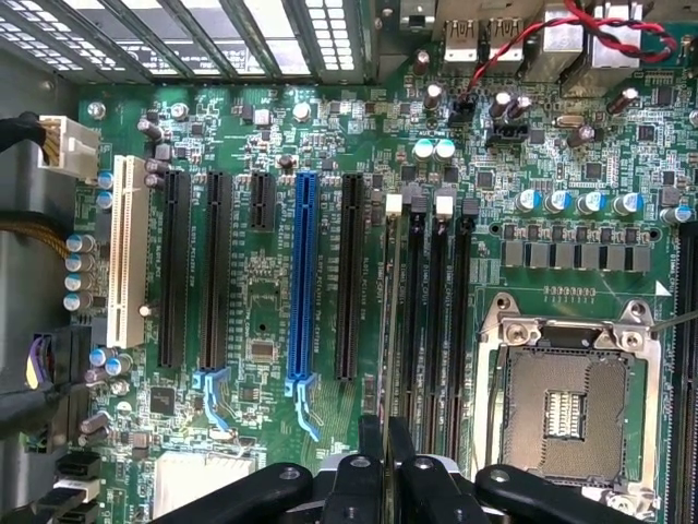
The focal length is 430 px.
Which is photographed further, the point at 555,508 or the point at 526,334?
the point at 526,334

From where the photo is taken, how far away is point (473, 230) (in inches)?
7.09

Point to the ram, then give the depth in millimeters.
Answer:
[387, 326], 192 millimeters

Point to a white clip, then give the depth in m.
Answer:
(394, 202), 0.175 m

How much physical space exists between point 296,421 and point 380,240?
92 mm

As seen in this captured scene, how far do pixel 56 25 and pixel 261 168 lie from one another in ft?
0.297

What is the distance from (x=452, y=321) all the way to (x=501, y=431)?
0.053m

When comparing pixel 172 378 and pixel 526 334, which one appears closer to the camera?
pixel 526 334

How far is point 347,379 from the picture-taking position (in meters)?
0.189

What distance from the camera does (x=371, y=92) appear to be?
0.195 metres

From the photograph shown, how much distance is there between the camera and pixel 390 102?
19.4cm

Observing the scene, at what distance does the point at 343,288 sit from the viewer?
0.625 feet

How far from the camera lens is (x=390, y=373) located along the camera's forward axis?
192 mm

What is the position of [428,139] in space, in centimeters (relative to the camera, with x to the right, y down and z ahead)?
(3.6, -5.7, 19.2)

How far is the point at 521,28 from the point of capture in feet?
0.566

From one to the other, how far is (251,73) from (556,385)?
0.193m

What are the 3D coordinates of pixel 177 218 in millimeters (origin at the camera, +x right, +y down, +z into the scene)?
(-78, -22, 195)

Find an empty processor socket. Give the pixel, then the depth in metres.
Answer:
(567, 404), 0.185 metres

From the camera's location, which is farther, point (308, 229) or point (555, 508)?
point (308, 229)

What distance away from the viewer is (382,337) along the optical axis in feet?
0.630
